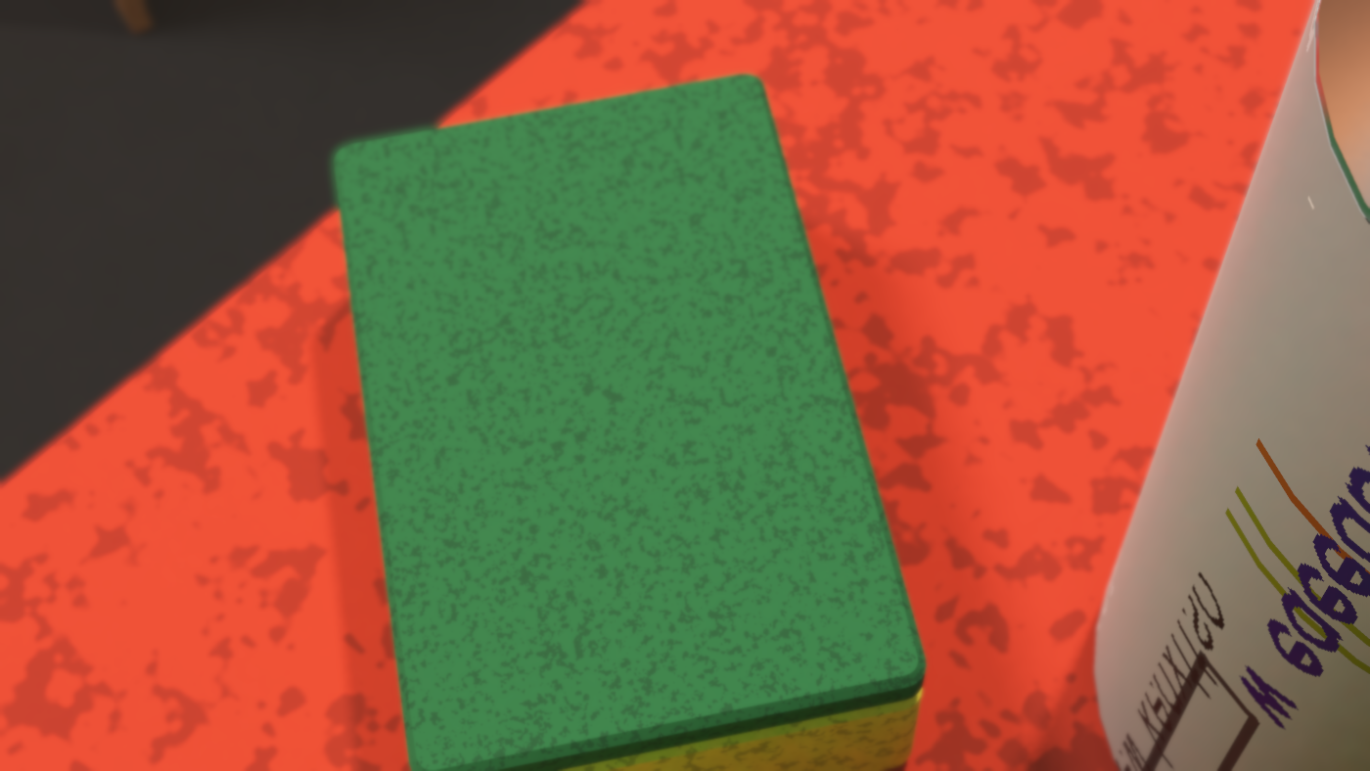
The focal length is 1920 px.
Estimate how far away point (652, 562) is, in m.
0.218
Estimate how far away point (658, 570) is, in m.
0.218
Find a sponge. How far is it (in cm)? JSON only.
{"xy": [619, 447], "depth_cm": 22.6}
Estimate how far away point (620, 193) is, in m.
0.245
